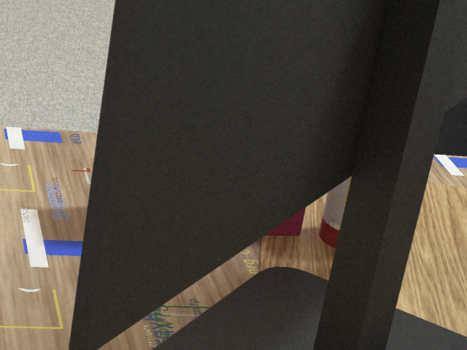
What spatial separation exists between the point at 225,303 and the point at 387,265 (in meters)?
0.14

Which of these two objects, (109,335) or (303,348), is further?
(303,348)

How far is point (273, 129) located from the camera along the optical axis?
57.6 cm

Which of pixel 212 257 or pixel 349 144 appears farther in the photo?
pixel 349 144

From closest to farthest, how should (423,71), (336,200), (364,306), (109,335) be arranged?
1. (109,335)
2. (423,71)
3. (364,306)
4. (336,200)

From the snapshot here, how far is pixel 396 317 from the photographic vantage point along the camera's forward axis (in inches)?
33.24

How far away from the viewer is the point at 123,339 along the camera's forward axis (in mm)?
789

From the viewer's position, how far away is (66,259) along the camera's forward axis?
0.87m

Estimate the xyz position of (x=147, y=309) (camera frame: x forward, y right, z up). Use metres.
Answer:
(0.523, -0.035, -0.054)

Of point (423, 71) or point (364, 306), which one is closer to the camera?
point (423, 71)

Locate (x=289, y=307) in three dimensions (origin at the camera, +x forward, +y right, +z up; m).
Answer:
(0.833, 0.036, -0.085)

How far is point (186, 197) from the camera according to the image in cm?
52.0

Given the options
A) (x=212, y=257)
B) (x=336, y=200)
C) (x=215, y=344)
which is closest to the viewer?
(x=212, y=257)

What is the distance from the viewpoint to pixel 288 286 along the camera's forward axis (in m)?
0.86

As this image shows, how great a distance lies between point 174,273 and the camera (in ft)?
1.75

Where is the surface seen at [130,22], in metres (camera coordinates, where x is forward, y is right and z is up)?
(0.437, -0.035, 0.052)

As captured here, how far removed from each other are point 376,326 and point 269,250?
0.20 m

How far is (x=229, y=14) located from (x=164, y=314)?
361mm

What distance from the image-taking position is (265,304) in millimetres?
831

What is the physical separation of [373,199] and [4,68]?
92.34 inches

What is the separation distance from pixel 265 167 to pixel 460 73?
0.27m

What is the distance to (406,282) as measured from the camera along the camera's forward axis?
91.5cm

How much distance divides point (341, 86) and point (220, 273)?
0.28 m
